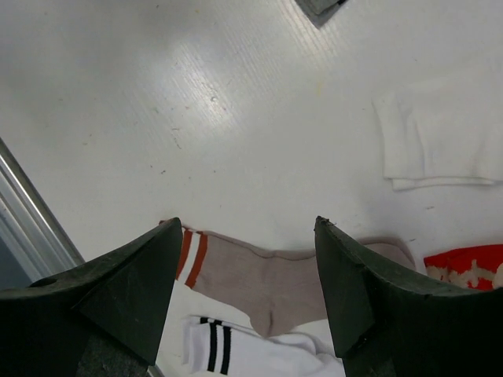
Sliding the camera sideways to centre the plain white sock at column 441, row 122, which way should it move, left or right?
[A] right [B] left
A
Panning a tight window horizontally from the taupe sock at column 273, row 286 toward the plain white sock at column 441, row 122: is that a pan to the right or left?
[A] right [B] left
A
